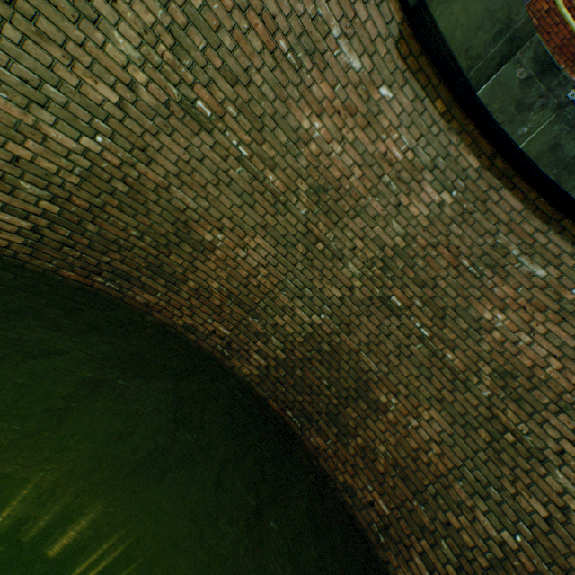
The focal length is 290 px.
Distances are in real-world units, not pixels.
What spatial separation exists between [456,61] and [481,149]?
101 cm

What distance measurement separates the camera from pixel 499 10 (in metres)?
2.62

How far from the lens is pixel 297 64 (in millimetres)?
2785

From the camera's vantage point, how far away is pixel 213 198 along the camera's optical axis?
3.22 m

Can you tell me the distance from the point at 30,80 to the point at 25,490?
6144mm

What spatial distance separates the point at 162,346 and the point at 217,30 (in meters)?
3.58

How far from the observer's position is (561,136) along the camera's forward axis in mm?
2908

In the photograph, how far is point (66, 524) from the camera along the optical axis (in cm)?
517

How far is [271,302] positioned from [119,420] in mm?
3061

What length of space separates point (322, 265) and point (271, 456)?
2.97m

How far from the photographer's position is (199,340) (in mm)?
4031

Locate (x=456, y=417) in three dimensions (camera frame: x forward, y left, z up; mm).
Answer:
(3494, -2058, -1578)

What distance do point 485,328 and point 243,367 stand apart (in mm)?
3191

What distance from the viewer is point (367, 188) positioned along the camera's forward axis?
345cm

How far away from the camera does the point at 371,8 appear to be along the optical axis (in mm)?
2705

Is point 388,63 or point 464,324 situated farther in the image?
point 464,324

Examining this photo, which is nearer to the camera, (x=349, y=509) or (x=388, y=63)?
(x=388, y=63)

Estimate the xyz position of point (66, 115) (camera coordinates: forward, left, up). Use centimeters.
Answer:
(236, 181, 141)

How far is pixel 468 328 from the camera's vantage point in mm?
3531

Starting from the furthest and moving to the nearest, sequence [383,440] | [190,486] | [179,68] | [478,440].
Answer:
[190,486] > [383,440] > [478,440] > [179,68]

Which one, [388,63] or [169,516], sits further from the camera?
[169,516]

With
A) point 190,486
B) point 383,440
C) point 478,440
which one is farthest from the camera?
point 190,486

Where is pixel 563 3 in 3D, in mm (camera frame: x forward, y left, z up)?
(5398, -5188, 5339)
